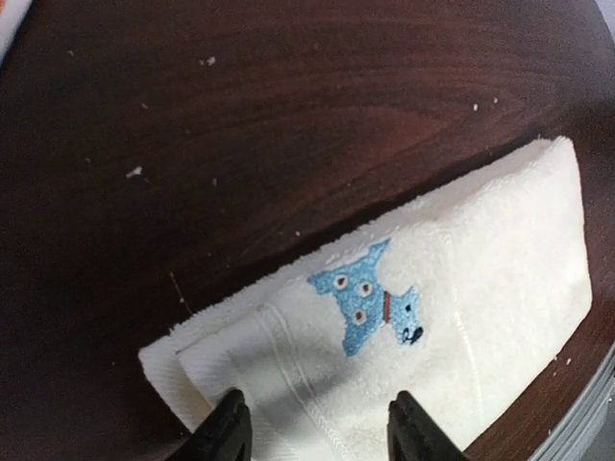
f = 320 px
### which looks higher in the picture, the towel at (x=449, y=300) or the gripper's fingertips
the towel at (x=449, y=300)

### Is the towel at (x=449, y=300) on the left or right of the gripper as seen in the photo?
right

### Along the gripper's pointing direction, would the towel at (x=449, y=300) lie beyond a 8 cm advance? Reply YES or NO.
NO

